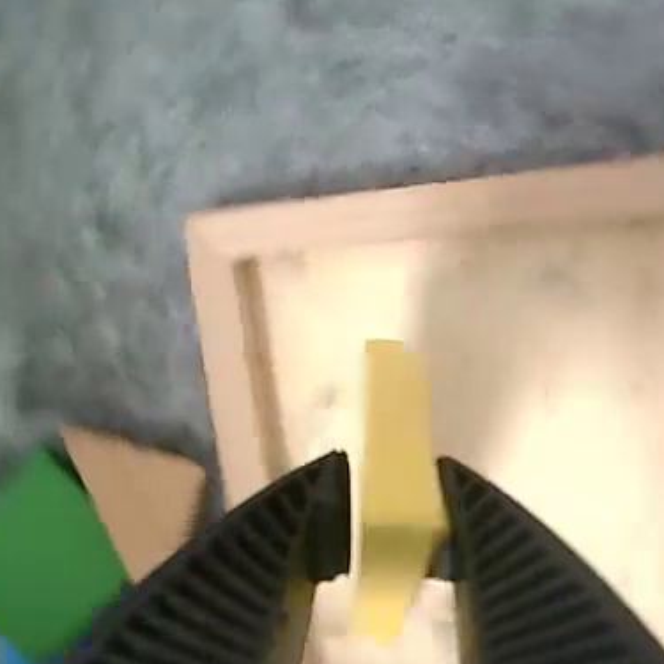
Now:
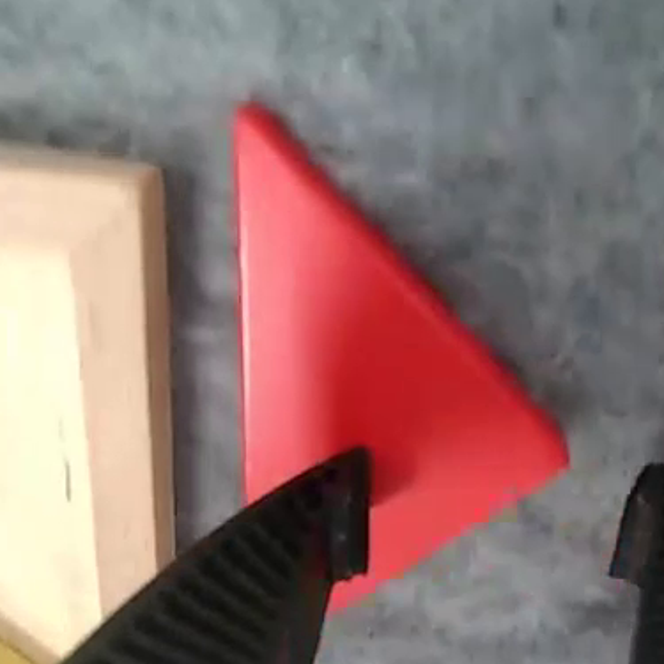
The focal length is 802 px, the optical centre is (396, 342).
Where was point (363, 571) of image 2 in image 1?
on the gripper
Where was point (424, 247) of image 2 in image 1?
out of view
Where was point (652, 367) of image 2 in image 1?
out of view
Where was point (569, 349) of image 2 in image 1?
out of view
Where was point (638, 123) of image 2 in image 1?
out of view
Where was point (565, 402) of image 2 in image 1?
out of view
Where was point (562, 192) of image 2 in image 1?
out of view
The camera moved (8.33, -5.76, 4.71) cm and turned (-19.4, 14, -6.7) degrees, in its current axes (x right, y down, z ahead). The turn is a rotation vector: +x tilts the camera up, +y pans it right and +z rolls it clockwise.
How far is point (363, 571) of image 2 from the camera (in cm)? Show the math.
In image 1: it moves with the camera, so can't triangulate
Depth by eye ≈ 11.8 cm
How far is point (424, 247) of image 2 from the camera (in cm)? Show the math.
In image 1: out of view, so can't triangulate
Depth by eye ≈ 11.1 cm
